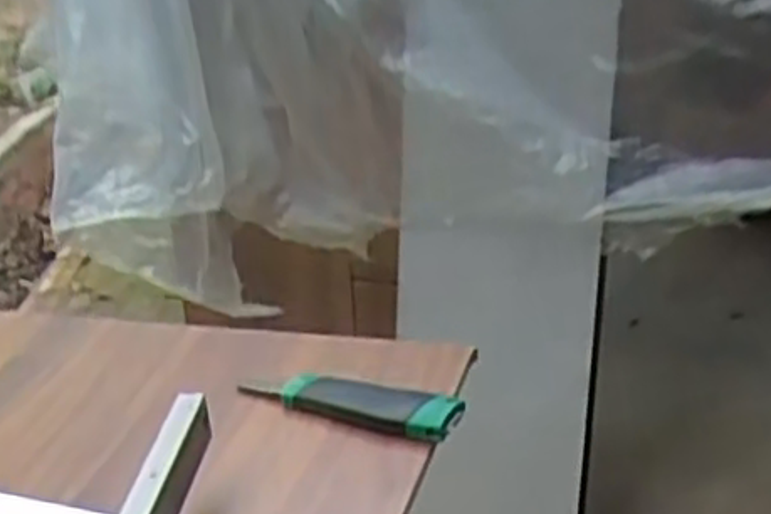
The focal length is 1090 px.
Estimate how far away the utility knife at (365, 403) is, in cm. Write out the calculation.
Edges: (238, 384), (457, 422)
True span across the line of sight ≈ 14.7 cm
Apparent span = √((457 − 238)² + (422 − 384)²) = 222 px
Depth = focal length × true span / apparent span = 1090 × 14.7 / 222 = 72.2 cm
